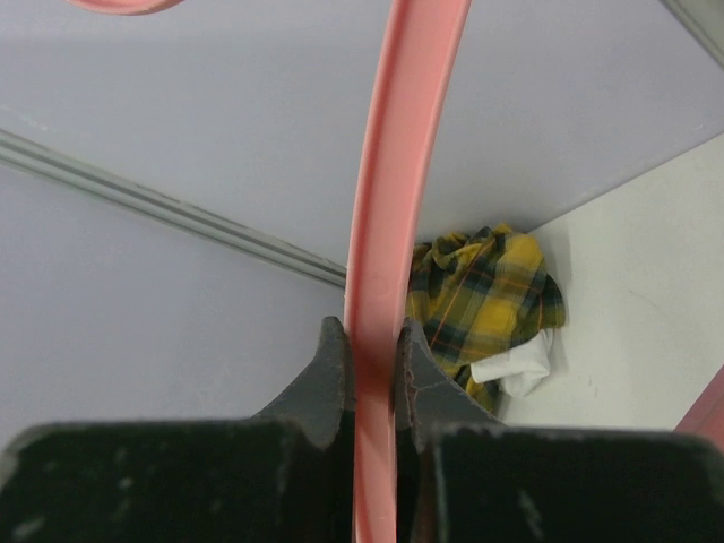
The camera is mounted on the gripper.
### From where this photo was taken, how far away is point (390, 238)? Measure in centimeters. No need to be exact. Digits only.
11

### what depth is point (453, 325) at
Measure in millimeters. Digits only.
609

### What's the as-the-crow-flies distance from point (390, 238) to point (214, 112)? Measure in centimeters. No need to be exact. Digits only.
55

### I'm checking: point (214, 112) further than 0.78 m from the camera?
no

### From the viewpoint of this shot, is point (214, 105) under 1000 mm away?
yes

